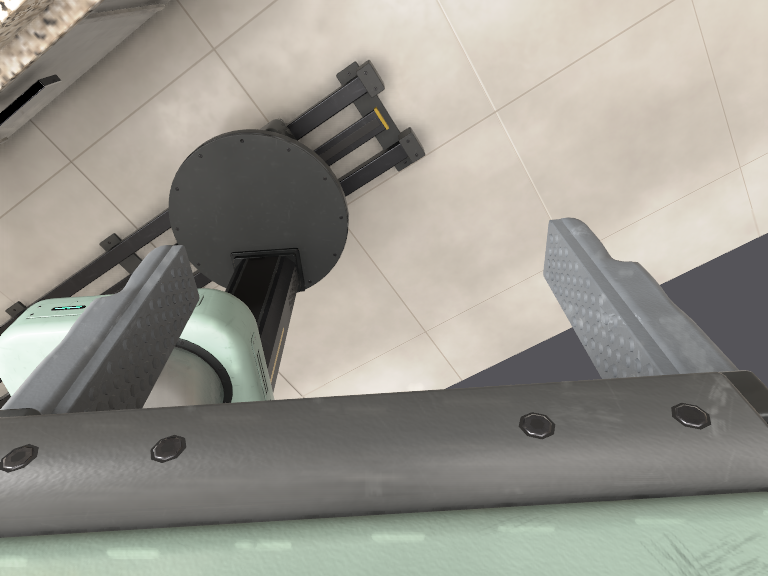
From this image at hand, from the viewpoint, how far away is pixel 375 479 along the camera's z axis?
0.065 meters

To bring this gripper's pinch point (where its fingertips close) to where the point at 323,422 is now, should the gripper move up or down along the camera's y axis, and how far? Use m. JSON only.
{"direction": "down", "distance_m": 0.028}

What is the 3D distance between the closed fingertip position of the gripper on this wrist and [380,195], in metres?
1.300

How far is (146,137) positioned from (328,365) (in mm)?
878

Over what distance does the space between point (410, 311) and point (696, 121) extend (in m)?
0.937

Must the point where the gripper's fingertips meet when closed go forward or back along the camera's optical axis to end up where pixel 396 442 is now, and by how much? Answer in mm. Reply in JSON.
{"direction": "back", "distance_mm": 94}

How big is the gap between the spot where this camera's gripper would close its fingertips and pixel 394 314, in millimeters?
1488

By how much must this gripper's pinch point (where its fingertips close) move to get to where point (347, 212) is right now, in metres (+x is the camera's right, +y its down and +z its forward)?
(-0.081, -0.168, 1.052)

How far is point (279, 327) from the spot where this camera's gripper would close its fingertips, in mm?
895

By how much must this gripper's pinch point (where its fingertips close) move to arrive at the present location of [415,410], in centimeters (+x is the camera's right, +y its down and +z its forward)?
(0.9, 2.6, -8.9)

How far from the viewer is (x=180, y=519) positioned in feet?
0.205

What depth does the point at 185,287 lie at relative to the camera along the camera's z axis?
156 millimetres

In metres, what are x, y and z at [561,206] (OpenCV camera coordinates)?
(0.503, -0.231, 1.469)

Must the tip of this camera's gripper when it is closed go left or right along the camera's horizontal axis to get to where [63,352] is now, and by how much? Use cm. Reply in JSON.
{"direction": "left", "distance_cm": 6.5}

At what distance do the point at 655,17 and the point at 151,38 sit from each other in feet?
3.909

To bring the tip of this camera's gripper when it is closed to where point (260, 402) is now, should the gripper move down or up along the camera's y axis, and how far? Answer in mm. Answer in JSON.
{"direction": "down", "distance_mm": 26}

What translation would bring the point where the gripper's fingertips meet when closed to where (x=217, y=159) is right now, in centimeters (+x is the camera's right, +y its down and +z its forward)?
(-35.9, -27.2, 97.2)

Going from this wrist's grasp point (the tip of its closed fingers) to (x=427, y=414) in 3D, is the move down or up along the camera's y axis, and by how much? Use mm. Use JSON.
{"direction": "down", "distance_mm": 27}

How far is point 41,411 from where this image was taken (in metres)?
0.097

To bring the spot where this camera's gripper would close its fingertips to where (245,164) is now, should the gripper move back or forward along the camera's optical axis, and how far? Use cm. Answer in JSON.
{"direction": "forward", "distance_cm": 97.9}
